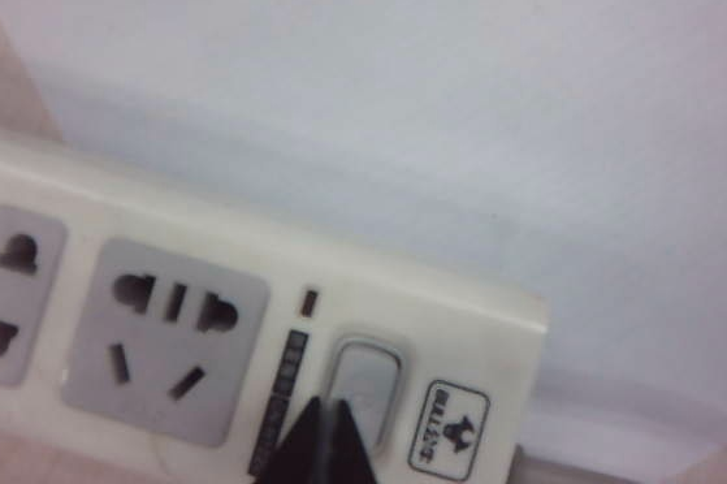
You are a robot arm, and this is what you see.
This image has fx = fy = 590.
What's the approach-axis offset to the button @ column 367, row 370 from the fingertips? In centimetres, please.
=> 1.8 cm
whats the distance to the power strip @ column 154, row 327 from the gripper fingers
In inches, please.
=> 1.6 in
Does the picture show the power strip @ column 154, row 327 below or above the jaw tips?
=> above
